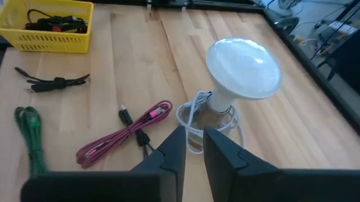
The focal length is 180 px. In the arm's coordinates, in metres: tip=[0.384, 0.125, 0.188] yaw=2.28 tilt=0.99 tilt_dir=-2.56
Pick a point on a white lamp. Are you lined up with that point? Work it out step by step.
White lamp: at (242, 69)
Going straight down, the gripper lands at: (160, 191)
Error right in the image ≈ 0.068 m
Error up in the image ≈ 0.100 m
Image right, in the arm's axes = (cos(yaw), sin(yaw)) = (cos(2.28), sin(2.28)) = (-0.651, 0.759)
Image up, in the arm's axes = (-sin(yaw), cos(yaw)) = (-0.759, -0.651)
Move = error right · image right + error up · image up = 0.068 · (-0.651, 0.759) + 0.100 · (-0.759, -0.651) = (-0.120, -0.013) m
Target = tip + move = (0.384, 0.125) + (-0.120, -0.013) = (0.264, 0.112) m
Distance to move = √((-0.120)² + (-0.013)²) = 0.121 m
Lined up (within 0.02 m)? 0.121 ≥ 0.02, so no
